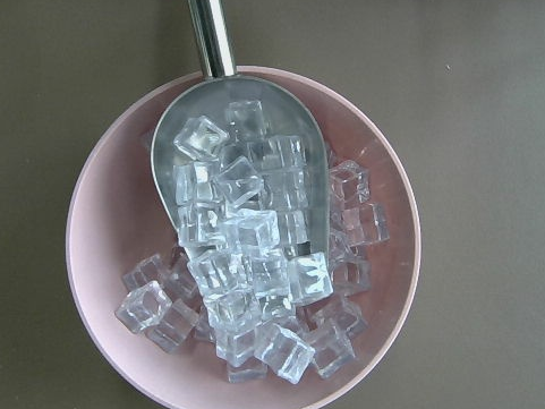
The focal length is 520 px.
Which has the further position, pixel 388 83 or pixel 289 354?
pixel 388 83

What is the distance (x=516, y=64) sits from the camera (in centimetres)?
37.7

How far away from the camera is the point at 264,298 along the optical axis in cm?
29.5

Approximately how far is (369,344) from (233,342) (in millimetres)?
77

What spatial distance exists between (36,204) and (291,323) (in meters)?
0.221

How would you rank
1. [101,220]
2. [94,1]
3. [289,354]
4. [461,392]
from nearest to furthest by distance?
[289,354] < [101,220] < [461,392] < [94,1]

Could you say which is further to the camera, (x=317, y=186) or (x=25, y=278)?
(x=25, y=278)

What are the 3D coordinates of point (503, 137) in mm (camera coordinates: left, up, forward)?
(-165, 48, 376)

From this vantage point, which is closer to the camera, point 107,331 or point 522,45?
point 107,331

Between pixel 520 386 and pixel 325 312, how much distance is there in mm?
159

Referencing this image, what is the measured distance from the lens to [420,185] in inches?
14.93

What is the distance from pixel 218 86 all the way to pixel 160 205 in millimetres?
123

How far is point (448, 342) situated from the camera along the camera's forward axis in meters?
0.375

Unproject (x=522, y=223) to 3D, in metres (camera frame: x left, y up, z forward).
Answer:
(-0.177, -0.013, 0.374)

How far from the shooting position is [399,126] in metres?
0.381

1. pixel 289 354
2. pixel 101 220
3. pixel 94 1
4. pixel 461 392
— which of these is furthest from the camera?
pixel 94 1

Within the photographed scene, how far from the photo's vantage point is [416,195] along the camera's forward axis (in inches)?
14.94

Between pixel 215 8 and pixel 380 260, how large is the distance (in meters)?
0.180

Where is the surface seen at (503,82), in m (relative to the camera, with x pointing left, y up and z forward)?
(-0.167, 0.088, 0.377)

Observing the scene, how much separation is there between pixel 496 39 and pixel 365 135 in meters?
0.157

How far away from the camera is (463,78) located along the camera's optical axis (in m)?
0.379

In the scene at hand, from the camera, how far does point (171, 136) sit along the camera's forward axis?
292 millimetres

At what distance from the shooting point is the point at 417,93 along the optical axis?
14.99 inches
